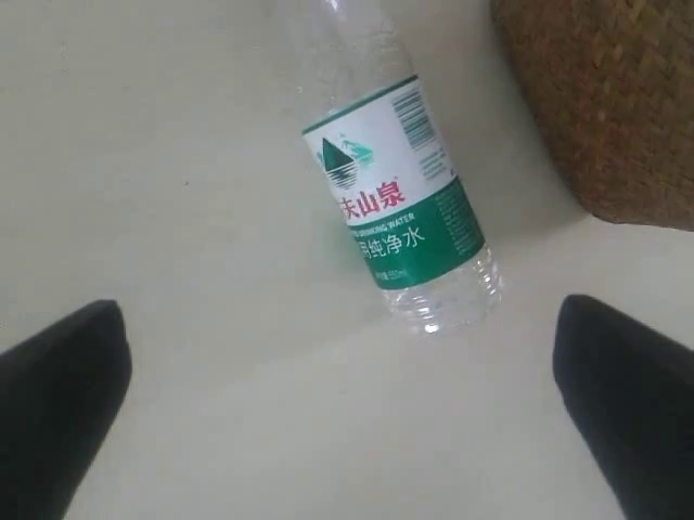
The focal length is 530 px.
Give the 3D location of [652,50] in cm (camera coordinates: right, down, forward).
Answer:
(11.3, -6.9, 19.9)

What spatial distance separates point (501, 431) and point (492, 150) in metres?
0.176

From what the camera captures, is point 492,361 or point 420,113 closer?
point 420,113

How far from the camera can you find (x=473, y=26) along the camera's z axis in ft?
1.051

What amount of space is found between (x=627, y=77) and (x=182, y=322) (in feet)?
0.777

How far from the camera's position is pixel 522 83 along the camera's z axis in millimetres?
314

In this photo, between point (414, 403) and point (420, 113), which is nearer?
point (420, 113)

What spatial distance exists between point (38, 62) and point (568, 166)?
0.283m

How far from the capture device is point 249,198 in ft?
0.946

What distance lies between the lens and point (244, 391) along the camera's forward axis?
0.291 m

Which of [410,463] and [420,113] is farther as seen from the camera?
[410,463]

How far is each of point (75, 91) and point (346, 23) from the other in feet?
0.449

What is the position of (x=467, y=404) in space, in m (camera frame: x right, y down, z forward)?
(0.075, 0.104, 0.329)

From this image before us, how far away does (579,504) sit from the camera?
13.90 inches

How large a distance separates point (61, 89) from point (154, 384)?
154mm

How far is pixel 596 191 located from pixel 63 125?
11.15 inches

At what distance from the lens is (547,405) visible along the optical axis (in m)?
0.345

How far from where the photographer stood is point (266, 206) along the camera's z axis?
291mm

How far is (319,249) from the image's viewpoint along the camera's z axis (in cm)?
30.0

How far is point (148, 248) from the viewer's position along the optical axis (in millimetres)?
275

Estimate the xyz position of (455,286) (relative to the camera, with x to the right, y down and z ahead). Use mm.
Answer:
(54, 25, 258)
